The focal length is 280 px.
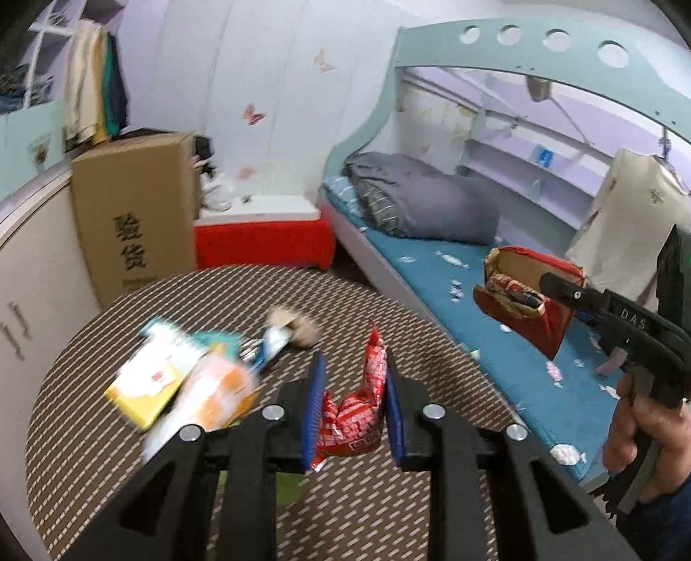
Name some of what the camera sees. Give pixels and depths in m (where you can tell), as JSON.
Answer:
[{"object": "orange packet", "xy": [218, 394], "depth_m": 0.181}, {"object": "yellow-and-white box", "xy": [147, 385], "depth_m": 0.172}, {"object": "crumpled red-and-white wrapper", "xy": [355, 417], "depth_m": 0.091}, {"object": "big cardboard box", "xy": [133, 219], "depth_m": 0.723}, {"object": "blue mattress", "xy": [506, 340], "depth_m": 0.835}, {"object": "round patterned table", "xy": [124, 462]}]

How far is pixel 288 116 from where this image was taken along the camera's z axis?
136.8 centimetres

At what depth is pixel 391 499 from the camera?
0.587 feet

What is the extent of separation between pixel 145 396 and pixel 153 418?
0.067 feet

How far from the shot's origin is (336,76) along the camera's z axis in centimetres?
130.9

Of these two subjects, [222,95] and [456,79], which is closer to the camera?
[222,95]

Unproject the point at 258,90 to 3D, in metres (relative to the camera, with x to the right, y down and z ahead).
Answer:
(-0.482, -1.050, 1.202)

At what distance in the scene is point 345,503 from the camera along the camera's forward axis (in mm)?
172

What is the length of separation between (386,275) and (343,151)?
0.937m

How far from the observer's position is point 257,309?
0.345m

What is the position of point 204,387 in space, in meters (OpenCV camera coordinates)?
(-0.108, 0.080, 0.180)

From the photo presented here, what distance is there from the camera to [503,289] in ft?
0.700

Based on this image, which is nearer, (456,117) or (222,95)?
(222,95)

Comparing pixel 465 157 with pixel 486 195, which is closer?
pixel 486 195

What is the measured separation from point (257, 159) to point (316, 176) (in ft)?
1.296

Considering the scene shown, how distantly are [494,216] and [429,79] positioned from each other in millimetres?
1034

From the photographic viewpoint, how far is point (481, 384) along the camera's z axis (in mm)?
306

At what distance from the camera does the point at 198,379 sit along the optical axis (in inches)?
7.28
